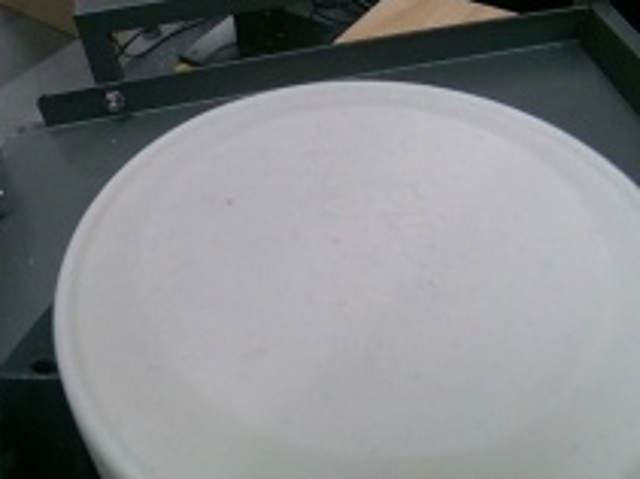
Please compare the spot at pixel <125, 328> and the spot at pixel <37, 62> and say which is nearer to the camera.
(A) the spot at pixel <37, 62>
(B) the spot at pixel <125, 328>
B
Please compute the straight-line distance between the spot at pixel <125, 328> and the spot at pixel <37, 62>.
(A) 297.9 cm
(B) 74.9 cm
(C) 118.6 cm
(D) 188.0 cm
D
How much distance lies between the spot at pixel <435, 389> and the spot at pixel <553, 350>, point to point, in cm?
1.4 cm.
distance from camera to the spot at pixel <80, 344>?
(A) 6.9 cm
(B) 11.3 cm
A
How much distance separates the camera from the spot at pixel <553, 350>?
(A) 13.6 cm
(B) 7.0 cm
(C) 3.6 cm
B
